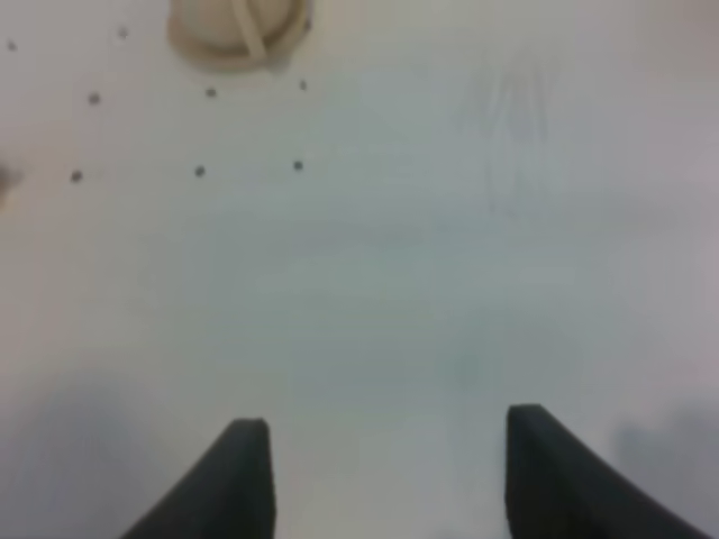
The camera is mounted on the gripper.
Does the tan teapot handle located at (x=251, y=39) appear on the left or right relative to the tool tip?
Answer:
Left
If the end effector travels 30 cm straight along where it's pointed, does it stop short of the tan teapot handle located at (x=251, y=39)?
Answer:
Yes
